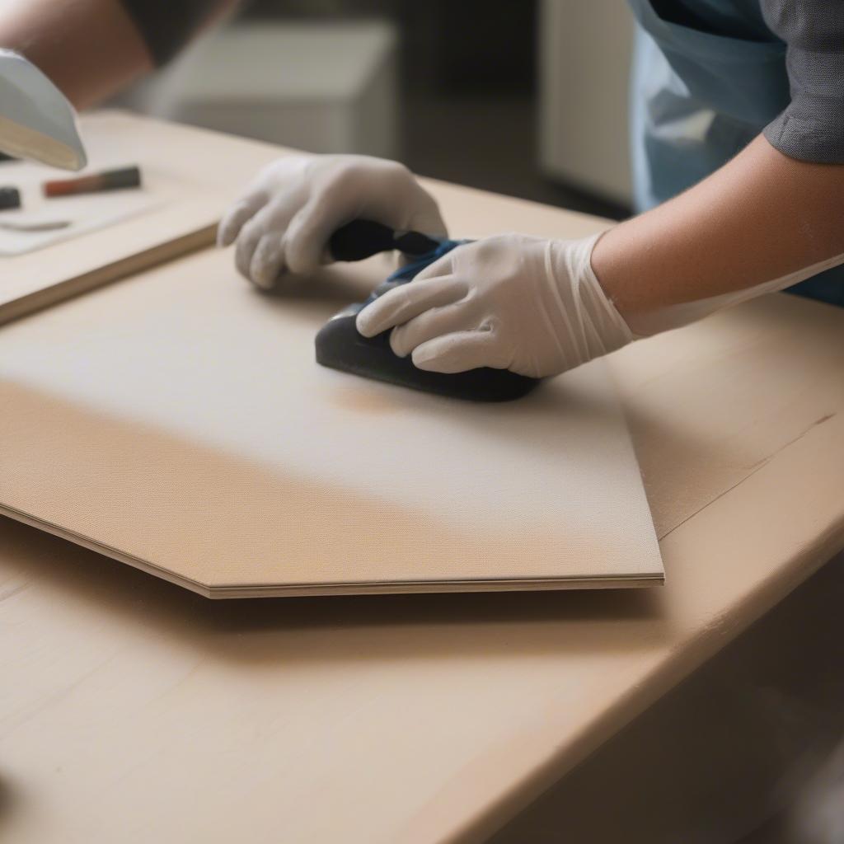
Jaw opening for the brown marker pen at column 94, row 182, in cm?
1.8 centimetres
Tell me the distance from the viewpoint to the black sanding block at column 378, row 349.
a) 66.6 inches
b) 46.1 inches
b
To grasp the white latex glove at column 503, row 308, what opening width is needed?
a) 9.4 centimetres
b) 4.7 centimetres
a
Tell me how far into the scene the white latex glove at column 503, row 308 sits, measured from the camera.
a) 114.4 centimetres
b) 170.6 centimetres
a
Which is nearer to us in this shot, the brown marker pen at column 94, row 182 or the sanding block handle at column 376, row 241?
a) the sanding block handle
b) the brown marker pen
a
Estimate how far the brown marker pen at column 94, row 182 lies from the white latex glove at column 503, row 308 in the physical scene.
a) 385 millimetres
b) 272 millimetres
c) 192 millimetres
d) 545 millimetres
d
